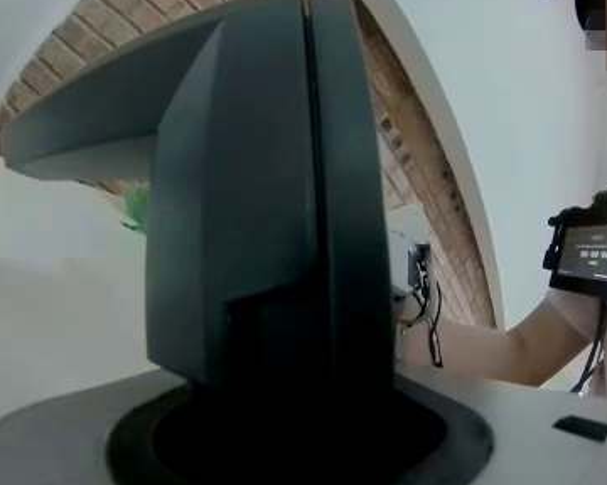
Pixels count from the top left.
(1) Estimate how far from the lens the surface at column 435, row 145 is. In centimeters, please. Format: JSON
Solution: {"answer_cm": 76.1}
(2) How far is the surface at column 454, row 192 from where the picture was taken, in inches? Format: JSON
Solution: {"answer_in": 34.9}
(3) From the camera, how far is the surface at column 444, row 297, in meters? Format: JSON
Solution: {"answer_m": 1.163}
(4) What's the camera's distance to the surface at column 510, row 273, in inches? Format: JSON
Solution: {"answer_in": 43.9}
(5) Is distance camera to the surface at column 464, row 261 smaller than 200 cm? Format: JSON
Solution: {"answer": true}
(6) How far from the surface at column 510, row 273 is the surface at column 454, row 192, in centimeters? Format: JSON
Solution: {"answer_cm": 64.9}
